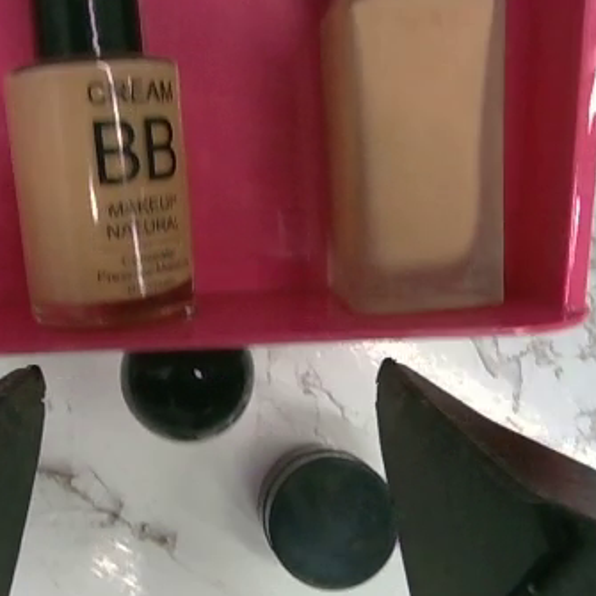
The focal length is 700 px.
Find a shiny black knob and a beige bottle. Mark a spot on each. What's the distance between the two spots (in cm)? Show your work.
Shiny black knob: at (189, 395), depth ≈ 15.1 cm
Beige bottle: at (413, 34), depth ≈ 13.7 cm
Offset across the image ≈ 8.6 cm
Depth offset = 15.1 − 13.7 = 1.4 cm
Total distance = √(offset across the image² + depth offset²) = √(8.6² + 1.4²) = 8.7 cm
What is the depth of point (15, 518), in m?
0.129
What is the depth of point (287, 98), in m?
0.165
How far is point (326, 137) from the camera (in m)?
0.162
